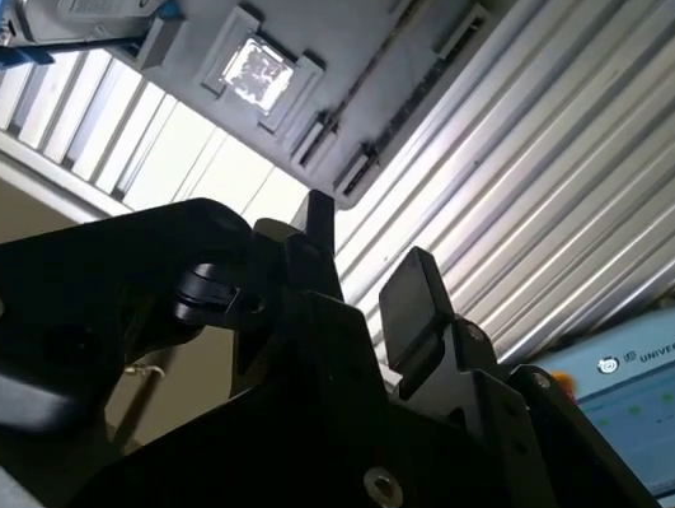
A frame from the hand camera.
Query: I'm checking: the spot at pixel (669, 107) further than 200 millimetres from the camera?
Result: yes
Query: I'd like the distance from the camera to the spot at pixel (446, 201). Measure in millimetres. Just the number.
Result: 373
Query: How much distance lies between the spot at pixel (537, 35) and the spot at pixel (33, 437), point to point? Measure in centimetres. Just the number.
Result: 34.6
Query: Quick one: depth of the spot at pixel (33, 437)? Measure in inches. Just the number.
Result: 2.5
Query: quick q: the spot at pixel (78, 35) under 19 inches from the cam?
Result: yes
